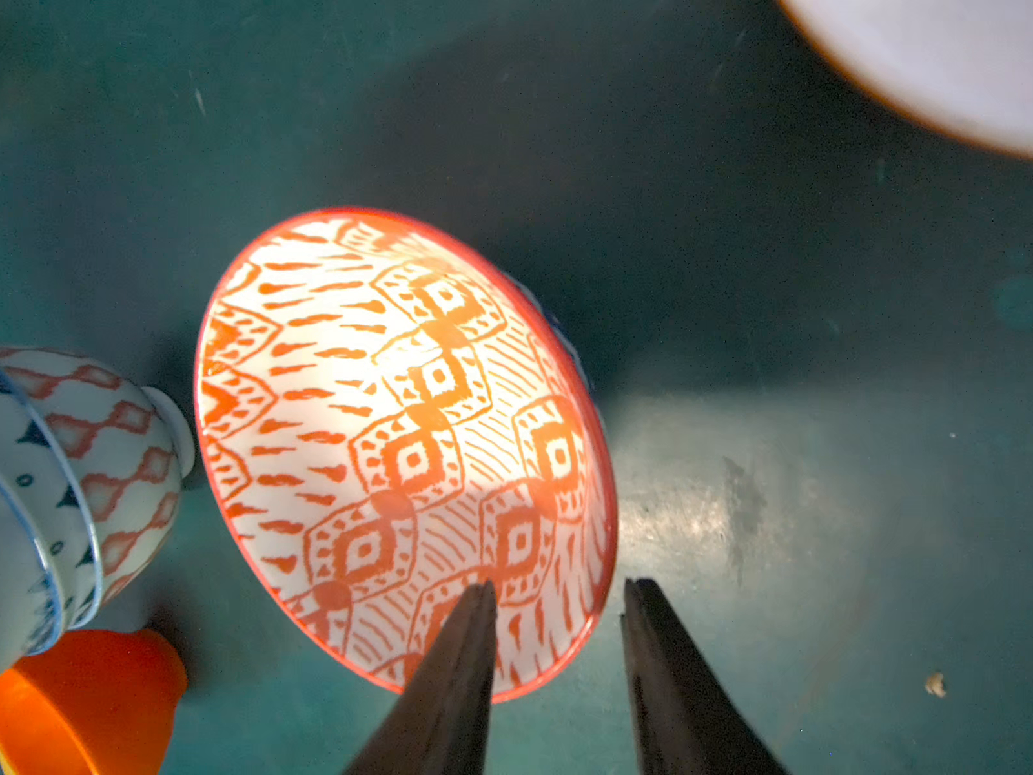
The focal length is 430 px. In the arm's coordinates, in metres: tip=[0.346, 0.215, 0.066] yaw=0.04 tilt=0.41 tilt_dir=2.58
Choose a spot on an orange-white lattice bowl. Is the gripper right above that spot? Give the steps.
Orange-white lattice bowl: at (400, 436)
Going straight down, the gripper lands at: (570, 623)
Error right in the picture ≈ -0.066 m
Error up in the picture ≈ 0.021 m
Picture right, in the arm's axes = (cos(yaw), sin(yaw)) = (cos(0.04), sin(0.04)) = (0.999, 0.040)
Picture up, in the arm's axes = (-sin(yaw), cos(yaw)) = (-0.040, 0.999)
Move = error right × picture right + error up × picture up = -0.066 × (0.999, 0.040) + 0.021 × (-0.040, 0.999) = (-0.067, 0.018) m
Goal = tip + move = (0.346, 0.215) + (-0.067, 0.018) = (0.279, 0.233) m
Length of the move = √((-0.067)² + 0.018²) = 0.069 m
Lined up (within 0.02 m)? 0.069 ≥ 0.02, so no
